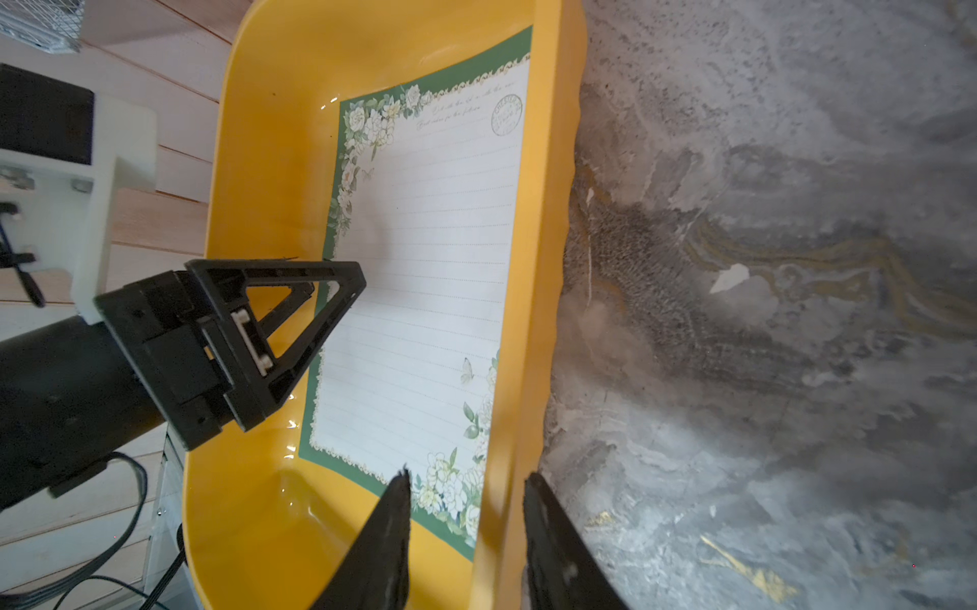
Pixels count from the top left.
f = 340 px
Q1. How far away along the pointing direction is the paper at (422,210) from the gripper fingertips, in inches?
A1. Around 5.8 inches to go.

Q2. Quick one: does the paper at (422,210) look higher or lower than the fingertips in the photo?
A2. The paper at (422,210) is higher in the photo.

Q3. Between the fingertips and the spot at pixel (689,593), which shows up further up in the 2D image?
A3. In the 2D image, the fingertips appear further up.

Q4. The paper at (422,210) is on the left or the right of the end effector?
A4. Left, I think.

